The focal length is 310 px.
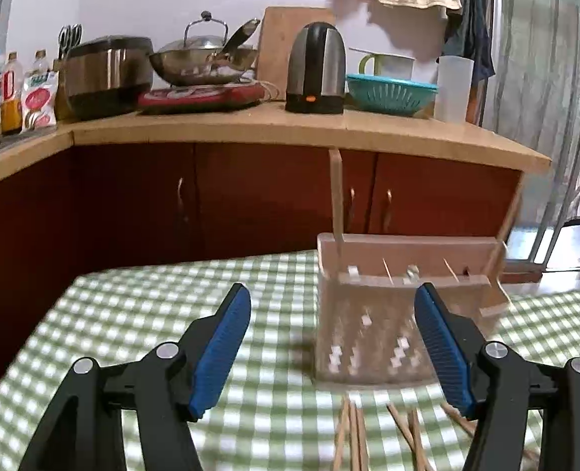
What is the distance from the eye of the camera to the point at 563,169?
1137 mm

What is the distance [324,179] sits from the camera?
0.601m

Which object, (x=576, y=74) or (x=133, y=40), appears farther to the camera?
(x=576, y=74)

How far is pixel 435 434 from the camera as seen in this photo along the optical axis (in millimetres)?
227

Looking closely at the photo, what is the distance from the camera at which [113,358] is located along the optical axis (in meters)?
0.302

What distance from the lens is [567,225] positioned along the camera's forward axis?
1.391 m

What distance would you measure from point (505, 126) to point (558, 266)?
3.398 feet

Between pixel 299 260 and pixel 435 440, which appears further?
pixel 299 260

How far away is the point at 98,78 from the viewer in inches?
25.69

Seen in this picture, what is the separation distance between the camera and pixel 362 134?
1.756 ft

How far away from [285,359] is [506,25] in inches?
64.92

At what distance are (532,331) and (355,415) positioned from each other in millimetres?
287

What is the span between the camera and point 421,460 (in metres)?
0.200

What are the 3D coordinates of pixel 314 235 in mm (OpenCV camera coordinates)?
(53, 0, 663)

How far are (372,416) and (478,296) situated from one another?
0.152m

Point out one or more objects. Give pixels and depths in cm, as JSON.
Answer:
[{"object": "dark red cabinets", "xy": [259, 199], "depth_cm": 63.7}]

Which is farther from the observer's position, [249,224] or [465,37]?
[465,37]

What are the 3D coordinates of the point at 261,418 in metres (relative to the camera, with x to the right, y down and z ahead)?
(-0.033, 0.174, 0.257)
